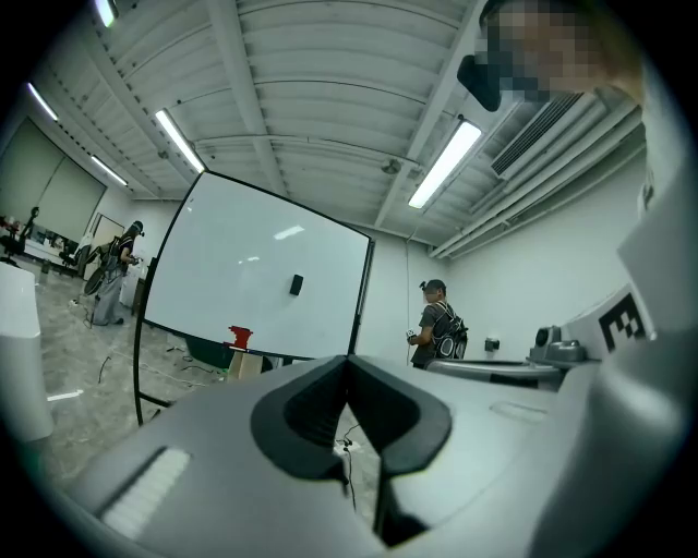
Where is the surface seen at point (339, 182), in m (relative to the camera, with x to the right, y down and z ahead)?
(-0.119, -1.285, 2.021)

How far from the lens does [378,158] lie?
1542 millimetres

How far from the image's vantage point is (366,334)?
222.1 cm

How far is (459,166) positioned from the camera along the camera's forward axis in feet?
4.159

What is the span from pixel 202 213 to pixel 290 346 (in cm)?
79.2

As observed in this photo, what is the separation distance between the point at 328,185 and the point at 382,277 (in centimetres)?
154.7

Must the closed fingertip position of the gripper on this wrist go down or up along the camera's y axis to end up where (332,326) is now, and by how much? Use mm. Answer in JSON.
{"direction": "down", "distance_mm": 211}

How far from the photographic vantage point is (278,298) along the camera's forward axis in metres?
0.765

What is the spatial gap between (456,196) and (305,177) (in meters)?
1.977

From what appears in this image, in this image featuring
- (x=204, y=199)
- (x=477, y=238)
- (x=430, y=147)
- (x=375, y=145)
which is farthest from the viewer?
(x=477, y=238)

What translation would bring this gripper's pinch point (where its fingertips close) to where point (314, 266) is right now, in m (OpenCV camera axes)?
(-0.191, -0.117, 0.764)

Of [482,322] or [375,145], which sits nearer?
[375,145]

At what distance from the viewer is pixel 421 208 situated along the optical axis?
209.6cm

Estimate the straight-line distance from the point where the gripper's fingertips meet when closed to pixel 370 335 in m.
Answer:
2.262

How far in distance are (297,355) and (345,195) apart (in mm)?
2191

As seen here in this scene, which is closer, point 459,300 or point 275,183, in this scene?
point 275,183

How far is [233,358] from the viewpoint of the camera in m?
1.060

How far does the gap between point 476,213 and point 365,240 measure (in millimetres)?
1803

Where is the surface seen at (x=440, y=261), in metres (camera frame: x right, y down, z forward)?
(1.643, -0.312, 2.731)

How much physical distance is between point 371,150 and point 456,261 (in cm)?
228.7

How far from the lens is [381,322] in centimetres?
229.6

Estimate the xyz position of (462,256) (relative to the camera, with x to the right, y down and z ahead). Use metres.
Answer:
(1.916, -0.364, 2.428)

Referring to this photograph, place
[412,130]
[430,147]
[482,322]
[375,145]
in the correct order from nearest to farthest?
1. [412,130]
2. [430,147]
3. [375,145]
4. [482,322]

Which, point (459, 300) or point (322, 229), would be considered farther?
point (459, 300)

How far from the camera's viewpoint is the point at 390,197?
1.816m

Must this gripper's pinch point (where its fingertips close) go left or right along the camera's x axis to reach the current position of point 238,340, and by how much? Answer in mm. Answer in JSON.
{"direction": "left", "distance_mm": 513}

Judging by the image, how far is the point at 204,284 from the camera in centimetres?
60.1
